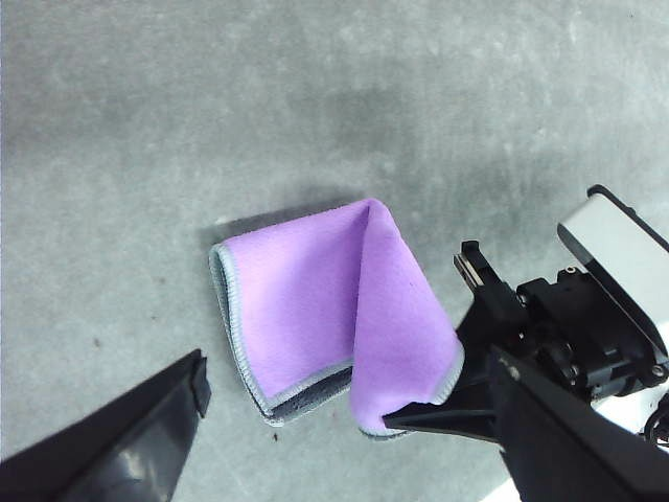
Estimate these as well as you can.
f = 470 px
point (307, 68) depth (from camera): 29.2cm.
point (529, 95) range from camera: 41.0cm.
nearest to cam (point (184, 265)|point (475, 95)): Point (184, 265).
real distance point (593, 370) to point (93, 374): 23.9cm.
